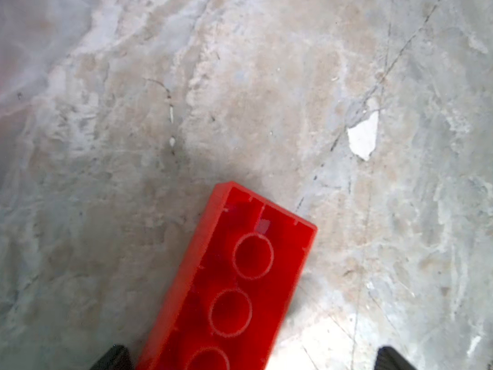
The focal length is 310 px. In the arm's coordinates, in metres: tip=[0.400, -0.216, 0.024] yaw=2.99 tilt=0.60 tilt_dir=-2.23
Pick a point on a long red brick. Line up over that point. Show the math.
Long red brick: pixel (227, 309)
Going straight down, the gripper lands at: (252, 355)
Offset right in the picture ≈ -0.009 m
Offset up in the picture ≈ 0.015 m
Picture right, in the arm's axes = (cos(yaw), sin(yaw)) = (cos(2.99), sin(2.99)) = (-0.989, 0.151)
Picture up, in the arm's axes = (-sin(yaw), cos(yaw)) = (-0.151, -0.989)
Move = offset right × picture right + offset up × picture up = -0.009 × (-0.989, 0.151) + 0.015 × (-0.151, -0.989) = (0.007, -0.016) m
Target = tip + move = (0.400, -0.216) + (0.007, -0.016) = (0.407, -0.232) m
Length of the move = √(0.007² + (-0.016)²) = 0.017 m
Lined up before moving (within 0.02 m)? 0.017 < 0.02, so yes
